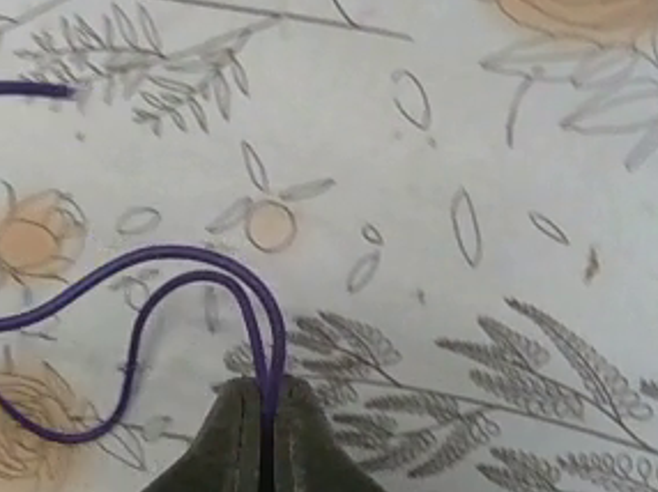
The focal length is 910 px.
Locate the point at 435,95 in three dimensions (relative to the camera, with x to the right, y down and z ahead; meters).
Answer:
(0.019, -0.026, 0.161)

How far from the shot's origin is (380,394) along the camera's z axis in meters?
0.157

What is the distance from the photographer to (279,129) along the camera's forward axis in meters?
0.165

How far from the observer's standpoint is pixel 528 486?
5.97 inches

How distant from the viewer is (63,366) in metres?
0.169

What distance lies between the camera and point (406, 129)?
0.528 feet

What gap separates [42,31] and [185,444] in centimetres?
8.5

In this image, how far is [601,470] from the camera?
0.491ft

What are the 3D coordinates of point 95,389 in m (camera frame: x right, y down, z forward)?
(-0.044, 0.027, 0.167)

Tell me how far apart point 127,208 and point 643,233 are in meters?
0.092

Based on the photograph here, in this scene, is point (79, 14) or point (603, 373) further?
point (79, 14)

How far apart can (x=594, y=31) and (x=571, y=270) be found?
4.1 cm

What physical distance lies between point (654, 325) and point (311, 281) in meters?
0.058

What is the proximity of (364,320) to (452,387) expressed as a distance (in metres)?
0.019

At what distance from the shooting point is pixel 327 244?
0.530 feet

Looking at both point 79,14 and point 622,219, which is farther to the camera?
point 79,14

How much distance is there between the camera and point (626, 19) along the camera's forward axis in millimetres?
156

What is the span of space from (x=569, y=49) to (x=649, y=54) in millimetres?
13

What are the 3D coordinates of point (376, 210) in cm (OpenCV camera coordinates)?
(0.8, -0.6, 16.1)

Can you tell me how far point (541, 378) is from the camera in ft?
0.502
